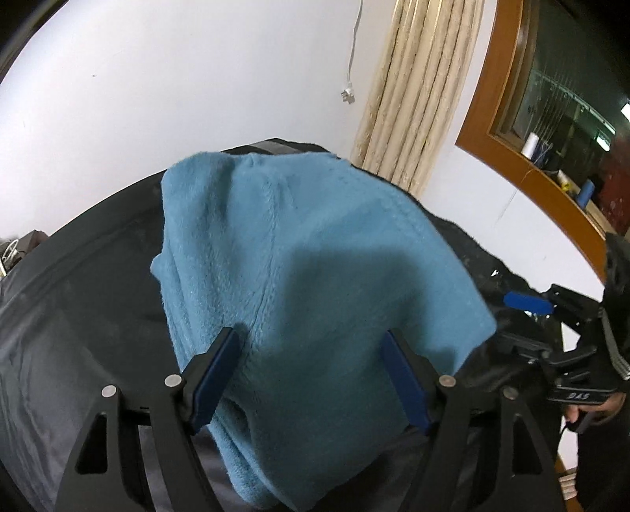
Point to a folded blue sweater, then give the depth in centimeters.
299,284, 12.8 cm
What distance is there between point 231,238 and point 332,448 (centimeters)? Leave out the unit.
12.7
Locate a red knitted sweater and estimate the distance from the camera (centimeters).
Not found
